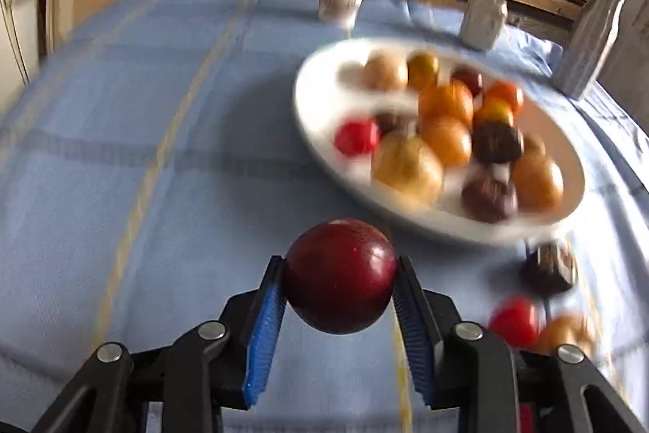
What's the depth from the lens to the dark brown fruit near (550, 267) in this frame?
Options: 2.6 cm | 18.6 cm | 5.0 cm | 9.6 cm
18.6 cm
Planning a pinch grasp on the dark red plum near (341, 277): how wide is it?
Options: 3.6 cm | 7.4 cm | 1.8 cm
3.6 cm
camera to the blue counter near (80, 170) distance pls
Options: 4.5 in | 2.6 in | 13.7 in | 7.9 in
7.9 in
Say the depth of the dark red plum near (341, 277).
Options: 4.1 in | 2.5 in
4.1 in
